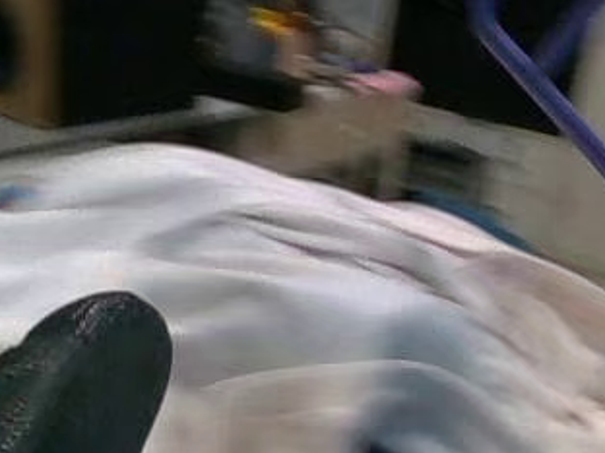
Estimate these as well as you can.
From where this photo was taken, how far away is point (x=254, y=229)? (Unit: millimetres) 293 millimetres
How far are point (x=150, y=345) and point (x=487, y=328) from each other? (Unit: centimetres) 22 centimetres
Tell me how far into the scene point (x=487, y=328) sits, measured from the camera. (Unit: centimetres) 29 centimetres
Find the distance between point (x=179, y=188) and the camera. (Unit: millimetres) 296 millimetres
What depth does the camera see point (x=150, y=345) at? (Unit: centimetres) 10 centimetres
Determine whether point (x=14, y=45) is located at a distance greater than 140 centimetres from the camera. no
